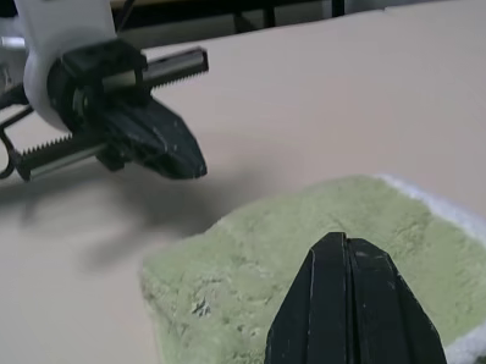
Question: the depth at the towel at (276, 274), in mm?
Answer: Its depth is about 170 mm.

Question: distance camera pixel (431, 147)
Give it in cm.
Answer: 34.8 cm from the camera.

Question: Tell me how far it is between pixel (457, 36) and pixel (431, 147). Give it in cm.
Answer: About 31.3 cm, straight-line.

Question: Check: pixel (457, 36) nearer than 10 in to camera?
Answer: no

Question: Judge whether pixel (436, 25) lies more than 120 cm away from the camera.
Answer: no

